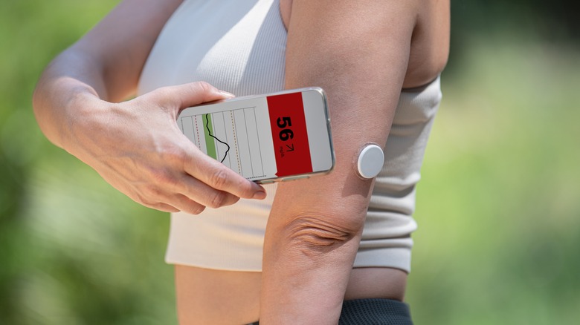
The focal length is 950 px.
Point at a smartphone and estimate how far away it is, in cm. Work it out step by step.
Pixel: (265, 133)
Edges: (180, 127), (330, 138)
Size in the image = √((330 − 180)² + (138 − 127)²) = 150 px
Actual size ≈ 12.6 cm
Depth = focal length × actual size / size in the image = 950 × 12.6 / 150 = 79.8 cm
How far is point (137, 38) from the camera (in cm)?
106.4
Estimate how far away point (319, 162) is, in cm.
77.7
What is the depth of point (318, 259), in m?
0.808
